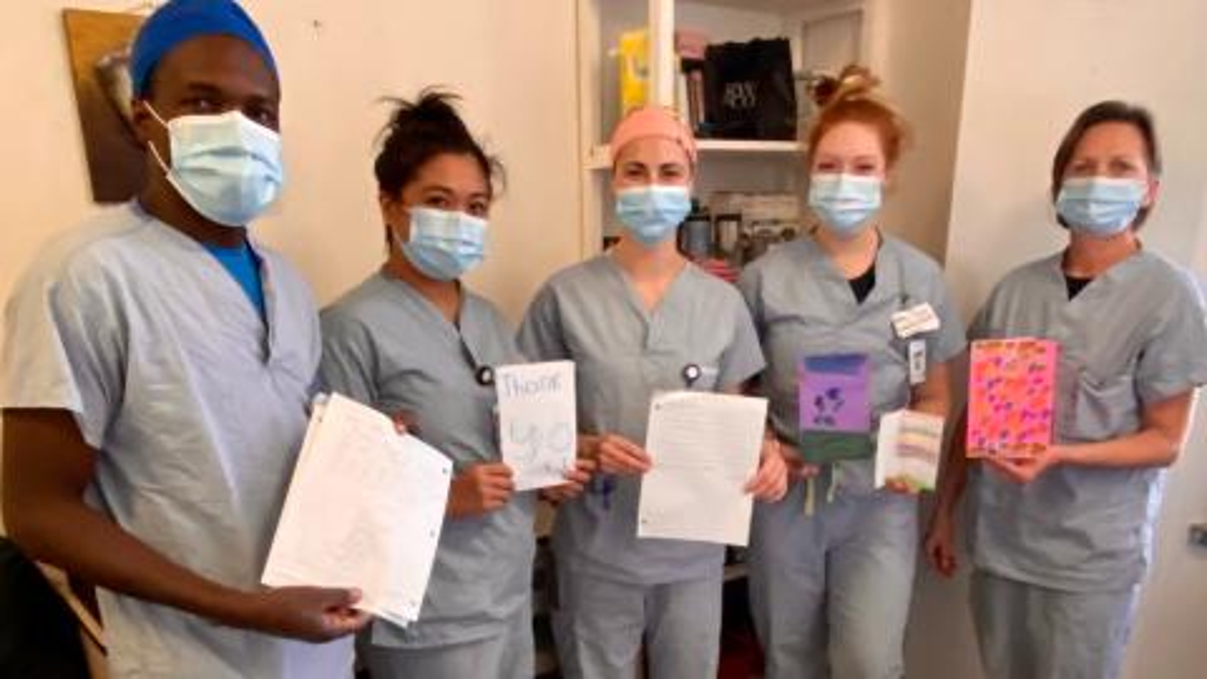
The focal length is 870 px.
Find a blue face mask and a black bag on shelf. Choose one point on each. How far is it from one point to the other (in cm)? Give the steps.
Blue face mask: at (222, 164), depth: about 112.2 cm
Black bag on shelf: at (750, 91), depth: about 213.7 cm
Difference across the image: about 93.8 cm
Depth difference = 213.7 - 112.2 = 101.5 cm
Total distance = sqrt(difference across the image^2 + depth difference^2) = sqrt(93.8^2 + 101.5^2) = 138.2 cm
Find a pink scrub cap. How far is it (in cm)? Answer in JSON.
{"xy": [652, 126], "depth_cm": 163.9}
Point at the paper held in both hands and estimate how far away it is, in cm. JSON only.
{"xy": [363, 511], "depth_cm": 118.9}
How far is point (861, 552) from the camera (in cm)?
181.7
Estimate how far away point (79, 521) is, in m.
1.048
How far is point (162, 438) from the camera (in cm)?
109.2
